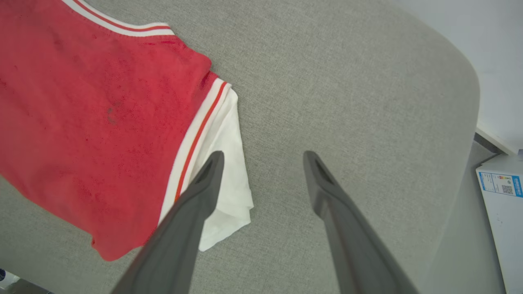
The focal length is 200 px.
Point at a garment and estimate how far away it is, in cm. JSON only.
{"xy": [119, 112], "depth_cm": 19.2}
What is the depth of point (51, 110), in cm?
18.3
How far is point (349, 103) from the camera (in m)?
0.234
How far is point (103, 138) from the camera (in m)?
0.190
